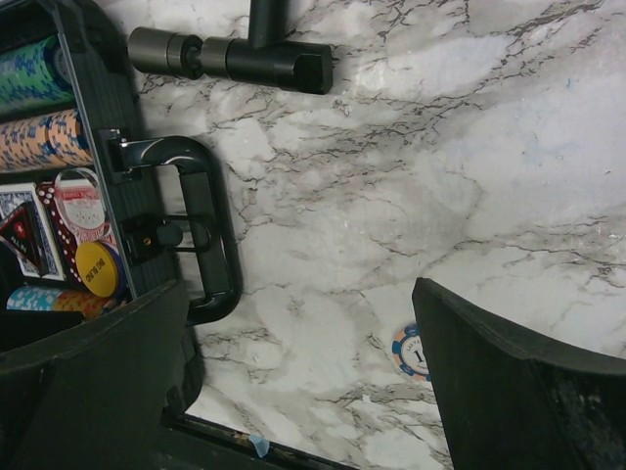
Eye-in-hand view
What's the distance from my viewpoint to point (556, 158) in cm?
Around 18 centimetres.
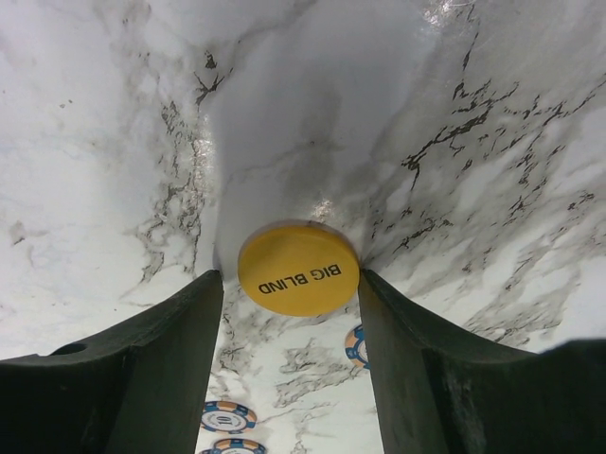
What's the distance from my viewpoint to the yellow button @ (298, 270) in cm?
Around 14 centimetres.
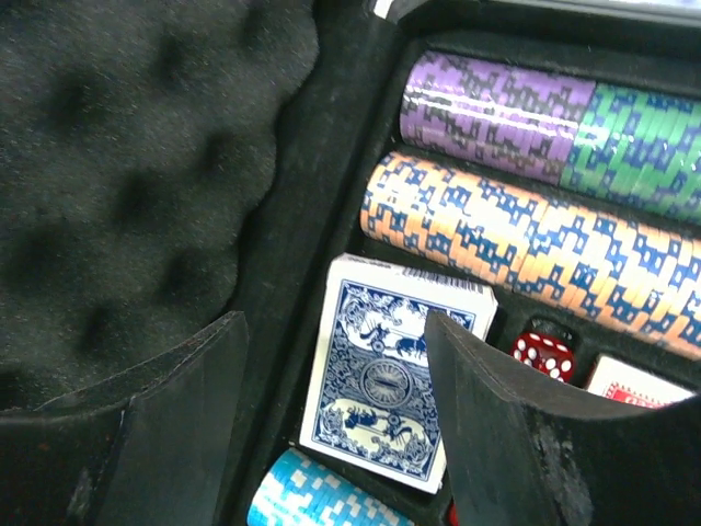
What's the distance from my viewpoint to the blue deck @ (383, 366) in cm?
Around 18 centimetres.
